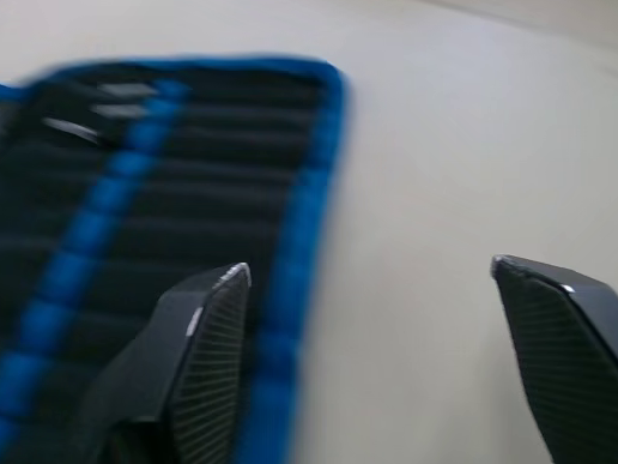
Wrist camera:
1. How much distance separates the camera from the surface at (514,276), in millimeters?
~91 millimetres
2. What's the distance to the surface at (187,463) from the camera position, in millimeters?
~61 millimetres
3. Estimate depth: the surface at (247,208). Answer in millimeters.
~167 millimetres
